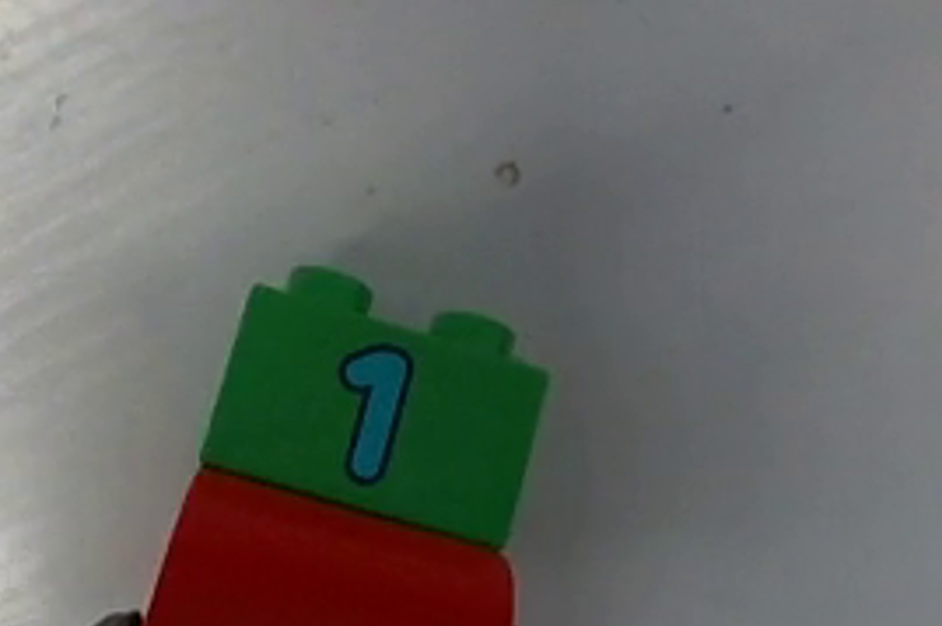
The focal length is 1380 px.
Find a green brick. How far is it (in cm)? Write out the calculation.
Position in the image: (351, 407)
Edges: (232, 358), (531, 443)
Span in the image = √((531 - 232)² + (443 - 358)²) = 311 px
Physical span ≈ 3.0 cm
Depth = focal length × physical span / span in the image = 1380 × 3.0 / 311 = 13.3 cm
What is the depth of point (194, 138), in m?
0.158
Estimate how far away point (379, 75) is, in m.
0.157
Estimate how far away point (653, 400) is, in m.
0.172
